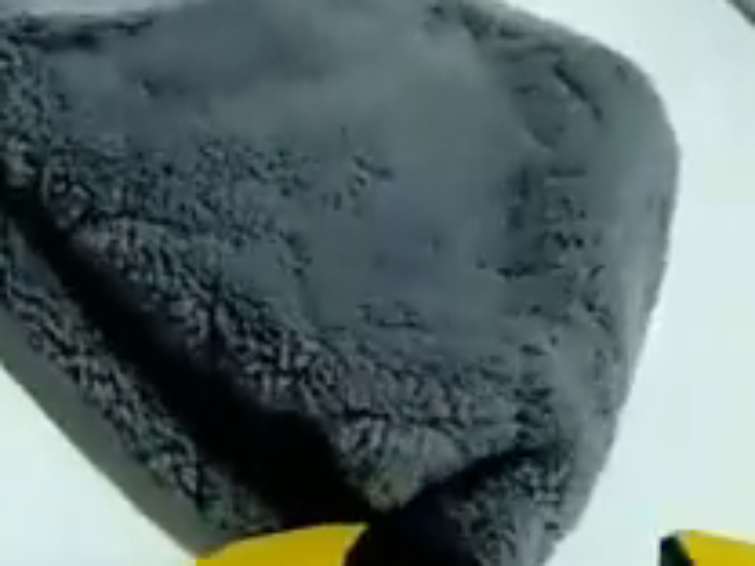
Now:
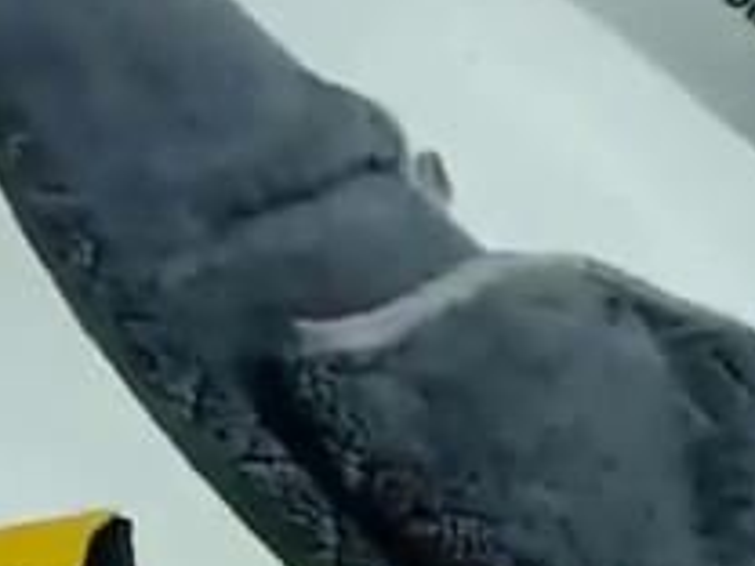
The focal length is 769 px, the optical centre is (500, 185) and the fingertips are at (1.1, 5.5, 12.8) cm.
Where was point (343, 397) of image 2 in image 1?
[19, 72]
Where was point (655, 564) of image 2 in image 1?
[422, 306]
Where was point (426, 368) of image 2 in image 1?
[156, 56]
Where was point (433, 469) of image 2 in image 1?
[118, 161]
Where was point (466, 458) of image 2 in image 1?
[162, 147]
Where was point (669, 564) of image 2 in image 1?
[445, 308]
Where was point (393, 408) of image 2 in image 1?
[89, 90]
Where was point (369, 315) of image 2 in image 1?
out of view
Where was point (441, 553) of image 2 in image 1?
[114, 273]
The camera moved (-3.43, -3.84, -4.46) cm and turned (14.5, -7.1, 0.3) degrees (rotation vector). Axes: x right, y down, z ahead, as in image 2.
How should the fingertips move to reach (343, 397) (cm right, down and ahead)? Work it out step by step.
In image 1: (19, 72)
Lens distortion: too large to triangulate
Estimated depth ≈ 17.4 cm
Right of the camera ≈ -3.7 cm
Down from the camera ≈ 5.0 cm
Offset = (right, down, depth) − fingertips = (-3.7, 5.0, 17.4) − (1.1, 5.5, 12.8) = (-4.8, -0.5, 4.6) cm
If I closed now, would that point be between the fingertips? no
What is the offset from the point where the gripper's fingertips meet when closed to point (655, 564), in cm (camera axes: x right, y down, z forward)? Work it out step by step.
In image 1: (422, 306)
Lens distortion: too large to triangulate
Estimated depth ≈ 16.6 cm
Right of the camera ≈ 3.7 cm
Down from the camera ≈ 9.1 cm
Offset = (right, down, depth) − fingertips = (3.7, 9.1, 16.6) − (1.1, 5.5, 12.8) = (2.6, 3.6, 3.8) cm
If I closed now, would that point be between the fingertips? no
